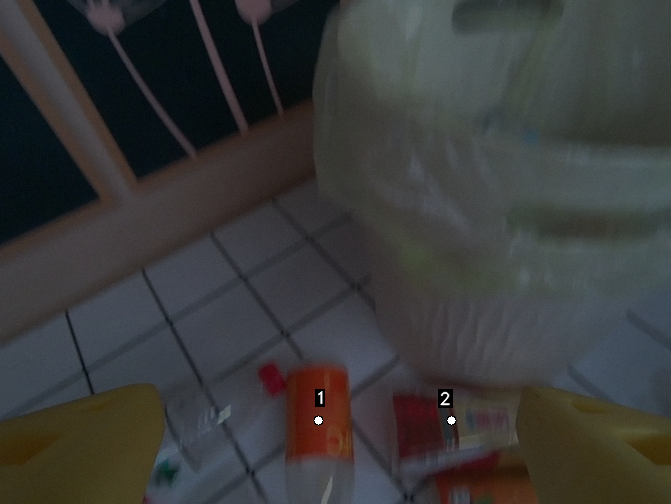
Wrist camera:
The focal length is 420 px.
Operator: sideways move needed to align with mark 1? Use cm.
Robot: Something like 1.5 centimetres left.
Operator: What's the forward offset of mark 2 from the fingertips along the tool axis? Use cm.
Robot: 16.3 centimetres or so.
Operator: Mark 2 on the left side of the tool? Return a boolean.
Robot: false
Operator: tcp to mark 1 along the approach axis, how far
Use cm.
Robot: Around 17.5 centimetres to go.
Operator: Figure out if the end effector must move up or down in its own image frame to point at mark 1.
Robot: Camera frame says down.
